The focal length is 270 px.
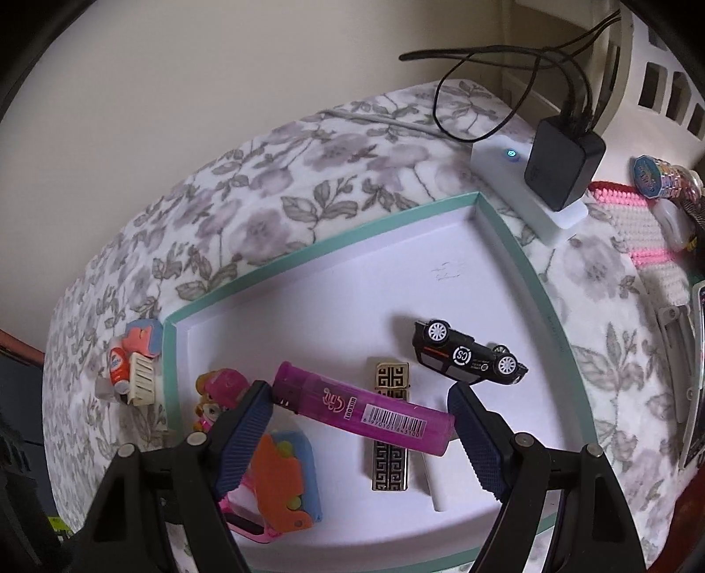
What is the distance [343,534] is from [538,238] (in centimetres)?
27.1

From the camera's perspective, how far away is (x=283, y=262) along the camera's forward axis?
0.20 m

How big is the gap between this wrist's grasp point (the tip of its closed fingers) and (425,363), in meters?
0.05

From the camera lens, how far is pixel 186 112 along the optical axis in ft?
0.87

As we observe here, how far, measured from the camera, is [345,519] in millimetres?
145

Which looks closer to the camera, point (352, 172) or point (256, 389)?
point (256, 389)

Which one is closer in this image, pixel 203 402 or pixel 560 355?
pixel 560 355

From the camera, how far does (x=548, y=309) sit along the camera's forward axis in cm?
14.0

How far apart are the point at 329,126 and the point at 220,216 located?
0.596 ft

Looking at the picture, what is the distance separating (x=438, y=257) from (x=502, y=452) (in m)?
0.15

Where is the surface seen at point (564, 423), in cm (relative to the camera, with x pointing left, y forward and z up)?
(-13.9, 13.1, -7.6)

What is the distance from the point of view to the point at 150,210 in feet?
1.17

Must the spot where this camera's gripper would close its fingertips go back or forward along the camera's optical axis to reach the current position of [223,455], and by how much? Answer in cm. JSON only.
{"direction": "back", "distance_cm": 6.4}

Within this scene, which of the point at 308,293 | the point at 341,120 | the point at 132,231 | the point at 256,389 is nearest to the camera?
the point at 256,389

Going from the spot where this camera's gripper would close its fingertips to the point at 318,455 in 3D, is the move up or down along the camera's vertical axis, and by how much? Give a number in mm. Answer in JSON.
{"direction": "down", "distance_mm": 62}

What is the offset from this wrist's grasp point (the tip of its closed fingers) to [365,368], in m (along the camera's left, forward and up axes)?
(-0.005, 0.051, -0.002)

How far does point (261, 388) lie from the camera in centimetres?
10.6

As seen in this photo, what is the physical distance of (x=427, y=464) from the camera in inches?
5.00

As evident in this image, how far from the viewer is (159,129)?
0.27 m

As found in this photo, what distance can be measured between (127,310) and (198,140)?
0.28m

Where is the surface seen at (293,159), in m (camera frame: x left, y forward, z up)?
(0.077, 0.283, 0.181)

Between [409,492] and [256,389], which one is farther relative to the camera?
[409,492]

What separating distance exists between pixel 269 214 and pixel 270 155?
0.12 metres

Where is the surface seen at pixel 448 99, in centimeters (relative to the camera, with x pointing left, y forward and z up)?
(-12.5, 27.2, 28.9)

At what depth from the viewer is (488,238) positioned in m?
0.19

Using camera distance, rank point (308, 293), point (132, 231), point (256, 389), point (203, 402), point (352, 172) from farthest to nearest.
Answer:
1. point (132, 231)
2. point (352, 172)
3. point (308, 293)
4. point (203, 402)
5. point (256, 389)

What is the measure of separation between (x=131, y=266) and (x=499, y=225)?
1.582 ft
